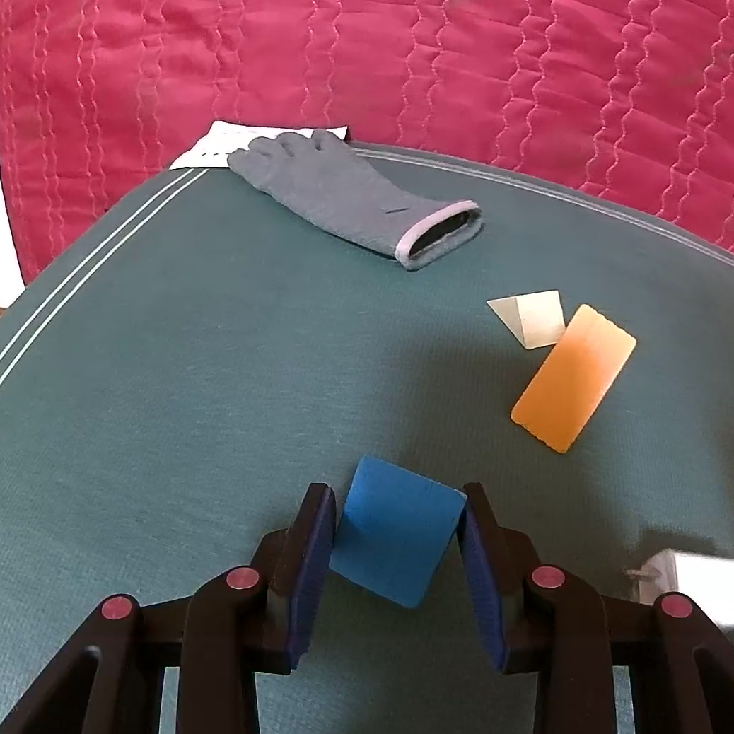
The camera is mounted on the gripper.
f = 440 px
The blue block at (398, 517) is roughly 2.9 cm across.
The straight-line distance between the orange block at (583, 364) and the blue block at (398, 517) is 10.6 cm.
